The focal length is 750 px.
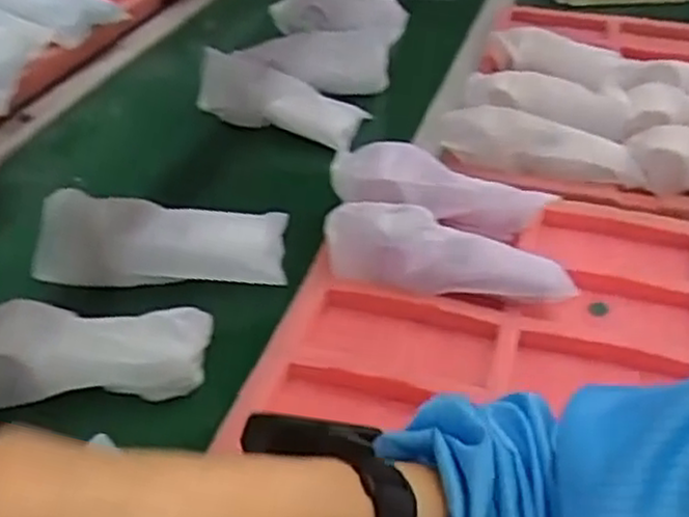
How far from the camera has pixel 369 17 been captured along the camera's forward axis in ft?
3.44

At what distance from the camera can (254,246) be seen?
65.2 centimetres

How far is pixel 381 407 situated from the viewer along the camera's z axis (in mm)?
533

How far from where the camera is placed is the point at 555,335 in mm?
563

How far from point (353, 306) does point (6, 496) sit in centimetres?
37.5

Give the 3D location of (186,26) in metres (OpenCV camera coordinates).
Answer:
(-0.223, -0.328, 1.082)

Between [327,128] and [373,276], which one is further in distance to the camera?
[327,128]

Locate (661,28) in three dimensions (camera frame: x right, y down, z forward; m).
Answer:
(0.438, -0.318, 1.021)

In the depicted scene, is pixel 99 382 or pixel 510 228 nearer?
pixel 99 382

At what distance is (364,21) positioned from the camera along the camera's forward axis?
1051 mm

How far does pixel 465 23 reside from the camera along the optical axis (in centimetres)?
138.1

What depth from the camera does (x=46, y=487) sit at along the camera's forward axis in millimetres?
251

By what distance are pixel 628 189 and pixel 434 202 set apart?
0.21m

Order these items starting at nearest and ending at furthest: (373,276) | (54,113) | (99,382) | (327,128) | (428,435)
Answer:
(428,435), (99,382), (373,276), (327,128), (54,113)

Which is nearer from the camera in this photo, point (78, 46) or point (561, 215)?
point (561, 215)

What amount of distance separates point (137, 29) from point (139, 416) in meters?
0.61

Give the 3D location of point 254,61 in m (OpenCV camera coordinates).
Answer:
(-0.103, -0.227, 0.878)

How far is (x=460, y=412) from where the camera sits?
371mm

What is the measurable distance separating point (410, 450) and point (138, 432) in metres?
0.29

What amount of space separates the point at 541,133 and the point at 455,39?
0.72 metres

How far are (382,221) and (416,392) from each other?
0.14m

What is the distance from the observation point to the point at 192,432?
0.61 metres

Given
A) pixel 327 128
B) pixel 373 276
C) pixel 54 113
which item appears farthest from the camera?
pixel 54 113
